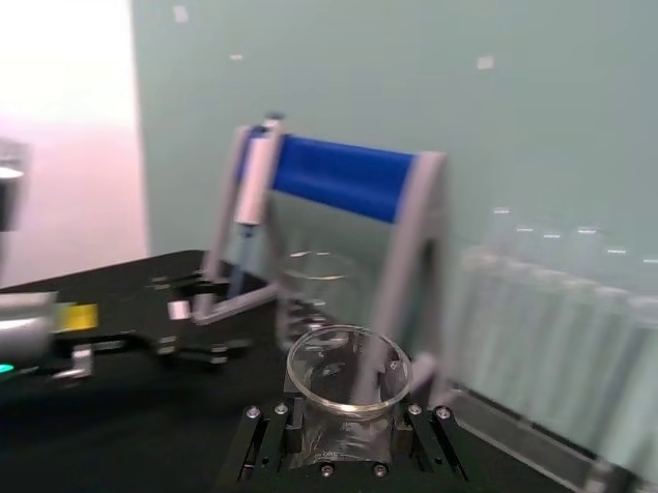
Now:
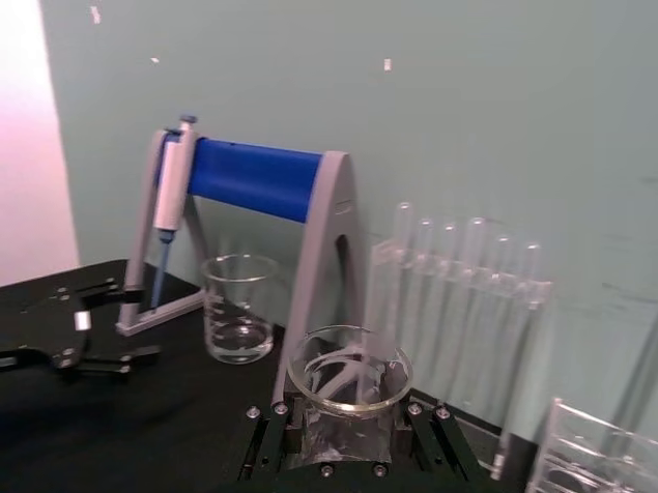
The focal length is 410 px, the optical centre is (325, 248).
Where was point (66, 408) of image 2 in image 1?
[153, 392]
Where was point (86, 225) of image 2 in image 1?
[160, 216]
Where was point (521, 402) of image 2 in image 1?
[619, 426]
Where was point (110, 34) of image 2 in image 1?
[194, 34]
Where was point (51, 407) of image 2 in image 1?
[140, 389]
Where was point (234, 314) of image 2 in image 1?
[309, 310]
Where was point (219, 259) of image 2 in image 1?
[295, 255]
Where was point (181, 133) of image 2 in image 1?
[267, 129]
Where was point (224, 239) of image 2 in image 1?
[296, 236]
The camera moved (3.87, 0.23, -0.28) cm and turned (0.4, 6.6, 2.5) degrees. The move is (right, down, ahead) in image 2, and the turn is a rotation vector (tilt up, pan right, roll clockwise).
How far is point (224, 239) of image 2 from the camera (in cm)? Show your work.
In image 1: (296, 236)
Lens distortion: small
Corrected for the turn = (296, 236) rotated by (-0.4, -6.6, -2.5) degrees = (248, 241)
Disparity in x = 248 − 224 = 24 px
Pixels from centre = 248 − 325 = -77 px
Depth = (focal length × move right − pixels from centre × move ahead) / disparity = (410 × 3.87 − (-77) × (-0.28)) / 24 = (1586.7 − 21.56) / 24 = 1565.14 / 24 = 65.2 cm
